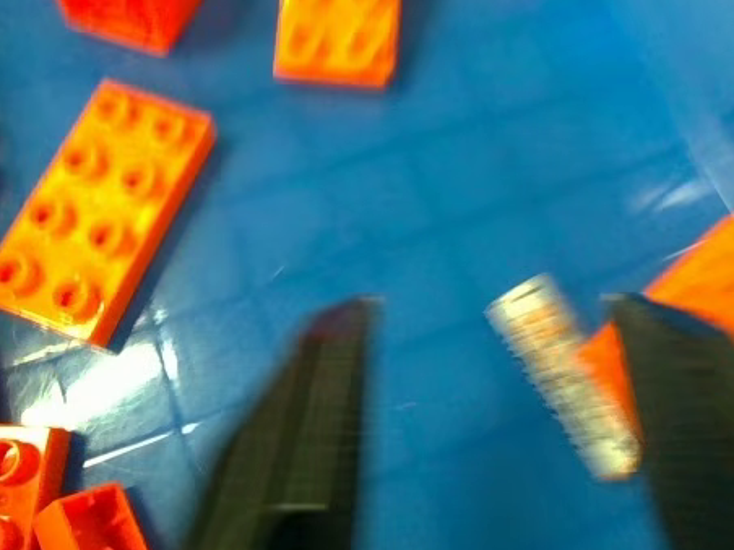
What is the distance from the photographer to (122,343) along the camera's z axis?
0.511 ft

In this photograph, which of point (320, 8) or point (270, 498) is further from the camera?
point (320, 8)

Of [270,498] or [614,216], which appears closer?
[270,498]

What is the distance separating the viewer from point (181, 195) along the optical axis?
167 mm

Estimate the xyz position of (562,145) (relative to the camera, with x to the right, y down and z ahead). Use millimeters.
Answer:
(56, -37, 179)

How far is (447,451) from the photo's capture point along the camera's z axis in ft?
0.484

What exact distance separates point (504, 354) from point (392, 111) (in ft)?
0.245

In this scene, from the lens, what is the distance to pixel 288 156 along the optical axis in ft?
0.569

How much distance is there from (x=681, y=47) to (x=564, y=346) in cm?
10.0

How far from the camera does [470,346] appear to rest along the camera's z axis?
0.158 meters

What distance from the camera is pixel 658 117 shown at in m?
0.183

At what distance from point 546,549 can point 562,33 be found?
0.478 ft

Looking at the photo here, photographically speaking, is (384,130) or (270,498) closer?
(270,498)

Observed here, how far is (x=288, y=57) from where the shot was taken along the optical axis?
0.577 ft

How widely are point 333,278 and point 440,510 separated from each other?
61mm

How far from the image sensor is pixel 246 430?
2.86 inches

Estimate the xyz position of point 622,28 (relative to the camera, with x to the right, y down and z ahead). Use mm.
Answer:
(80, -77, 194)

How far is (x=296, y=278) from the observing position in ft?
0.532

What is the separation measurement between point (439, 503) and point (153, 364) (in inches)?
2.92

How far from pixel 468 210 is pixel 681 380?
0.098 meters

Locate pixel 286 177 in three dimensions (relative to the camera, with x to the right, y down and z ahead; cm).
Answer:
(-2.1, -2.6, 17.1)
